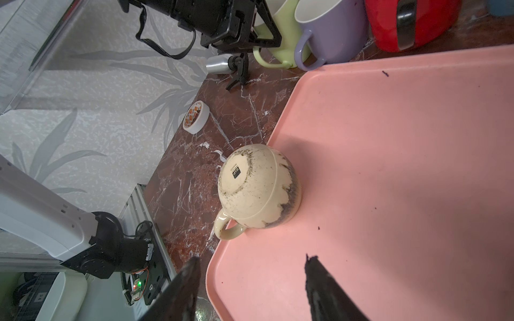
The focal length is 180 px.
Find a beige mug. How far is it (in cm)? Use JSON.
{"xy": [259, 188], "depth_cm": 19.1}
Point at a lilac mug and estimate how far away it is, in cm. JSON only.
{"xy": [332, 21], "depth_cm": 23.3}
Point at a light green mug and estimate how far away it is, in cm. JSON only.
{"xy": [288, 30], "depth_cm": 29.0}
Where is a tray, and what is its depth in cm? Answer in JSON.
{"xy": [397, 145], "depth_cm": 19.7}
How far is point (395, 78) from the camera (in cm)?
22.5
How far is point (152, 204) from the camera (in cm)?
53.7
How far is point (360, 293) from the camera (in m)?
0.171
